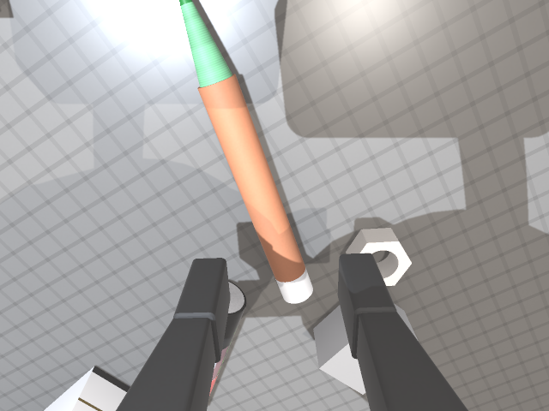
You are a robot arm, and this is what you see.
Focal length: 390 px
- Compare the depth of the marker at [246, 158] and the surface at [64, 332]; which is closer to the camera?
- The marker at [246, 158].
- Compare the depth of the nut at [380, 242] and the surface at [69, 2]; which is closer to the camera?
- The surface at [69, 2].
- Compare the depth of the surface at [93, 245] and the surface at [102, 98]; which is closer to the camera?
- The surface at [102, 98].
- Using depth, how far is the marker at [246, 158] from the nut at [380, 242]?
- ~5.6 centimeters.
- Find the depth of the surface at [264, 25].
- ~11.5 centimeters.
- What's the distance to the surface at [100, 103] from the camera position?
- ~12.4 centimeters.
